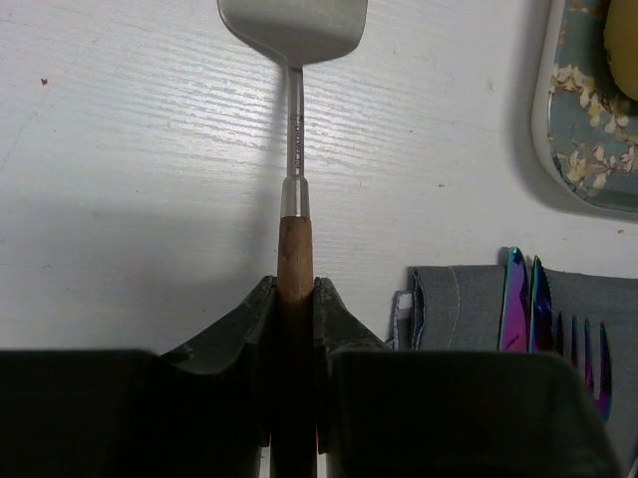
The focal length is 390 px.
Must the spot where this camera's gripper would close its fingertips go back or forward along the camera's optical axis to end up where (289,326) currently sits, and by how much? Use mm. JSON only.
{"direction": "back", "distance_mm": 31}

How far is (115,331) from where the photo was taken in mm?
153

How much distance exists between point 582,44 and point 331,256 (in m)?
0.16

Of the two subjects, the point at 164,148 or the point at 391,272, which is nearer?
the point at 164,148

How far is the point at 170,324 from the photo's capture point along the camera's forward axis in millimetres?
158

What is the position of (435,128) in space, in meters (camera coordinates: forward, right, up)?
(0.177, 0.056, 0.052)

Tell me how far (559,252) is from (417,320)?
0.09 metres

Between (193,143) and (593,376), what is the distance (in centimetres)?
23.6

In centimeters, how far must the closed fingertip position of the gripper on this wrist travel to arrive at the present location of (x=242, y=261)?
2.8

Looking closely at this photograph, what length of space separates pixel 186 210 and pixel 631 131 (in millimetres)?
227

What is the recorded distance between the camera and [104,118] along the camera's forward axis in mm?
141

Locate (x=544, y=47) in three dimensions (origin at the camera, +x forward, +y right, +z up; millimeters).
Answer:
(184, 111, 93)

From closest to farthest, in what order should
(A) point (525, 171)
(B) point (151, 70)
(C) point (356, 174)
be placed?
1. (B) point (151, 70)
2. (C) point (356, 174)
3. (A) point (525, 171)

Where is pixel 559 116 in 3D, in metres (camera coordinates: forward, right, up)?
(0.191, 0.122, 0.063)

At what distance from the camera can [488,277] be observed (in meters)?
0.19

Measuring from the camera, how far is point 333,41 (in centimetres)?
15.5

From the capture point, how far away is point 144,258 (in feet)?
0.50

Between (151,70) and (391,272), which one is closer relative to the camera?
(151,70)

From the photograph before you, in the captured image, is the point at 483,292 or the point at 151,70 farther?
the point at 483,292

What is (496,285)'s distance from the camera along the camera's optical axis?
7.58 inches

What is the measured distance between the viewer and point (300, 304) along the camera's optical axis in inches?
4.75

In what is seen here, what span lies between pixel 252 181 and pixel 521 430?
0.14 meters

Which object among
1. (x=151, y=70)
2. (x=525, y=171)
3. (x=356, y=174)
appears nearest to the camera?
(x=151, y=70)

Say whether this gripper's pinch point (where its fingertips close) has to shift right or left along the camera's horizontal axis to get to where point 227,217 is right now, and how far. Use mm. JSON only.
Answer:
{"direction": "left", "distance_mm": 28}

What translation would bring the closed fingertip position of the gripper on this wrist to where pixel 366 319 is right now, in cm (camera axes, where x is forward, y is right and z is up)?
(3.1, 3.1, -1.8)

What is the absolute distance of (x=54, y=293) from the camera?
145 millimetres

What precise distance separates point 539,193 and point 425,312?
0.09 metres
